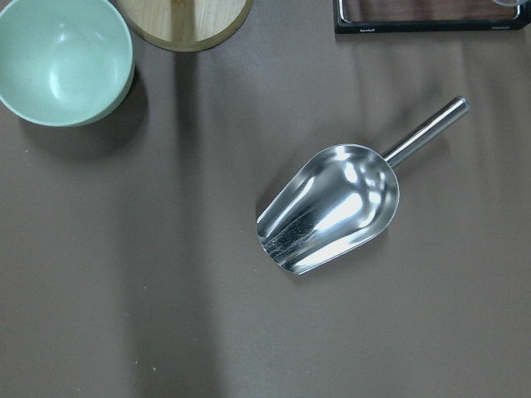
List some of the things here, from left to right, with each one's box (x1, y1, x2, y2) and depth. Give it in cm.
- light green bowl: [0, 0, 134, 126], 40.2 cm
- round wooden board: [117, 0, 252, 51], 40.7 cm
- metal scoop: [257, 97, 470, 274], 39.2 cm

